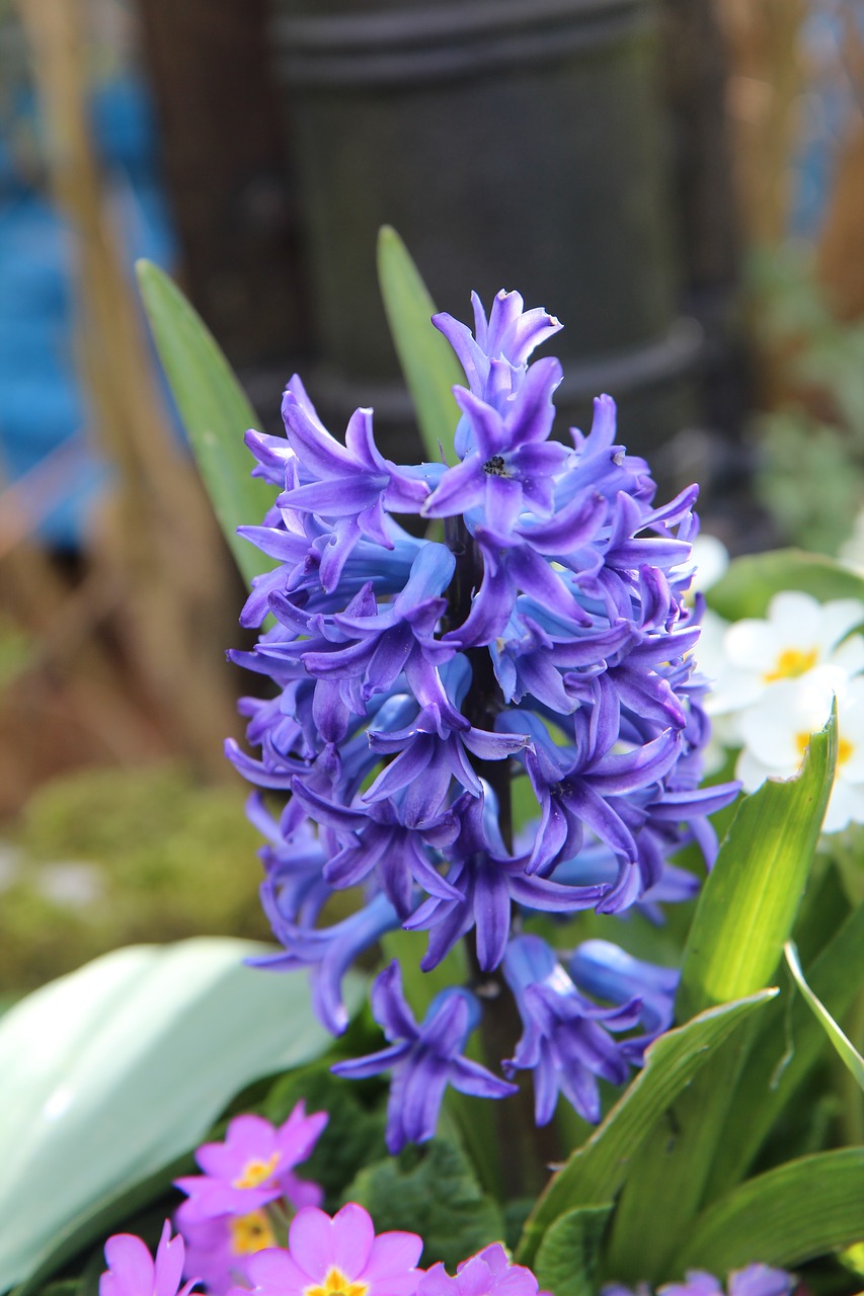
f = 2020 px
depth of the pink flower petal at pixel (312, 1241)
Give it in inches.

11.9 in

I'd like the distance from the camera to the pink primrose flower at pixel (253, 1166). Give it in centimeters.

33.9 cm

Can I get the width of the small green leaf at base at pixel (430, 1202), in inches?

1.0 in

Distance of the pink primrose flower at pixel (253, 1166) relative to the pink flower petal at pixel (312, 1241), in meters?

0.038 m

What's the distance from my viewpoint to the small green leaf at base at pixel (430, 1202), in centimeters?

33.8 cm

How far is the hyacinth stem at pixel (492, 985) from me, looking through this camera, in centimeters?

33.9 cm

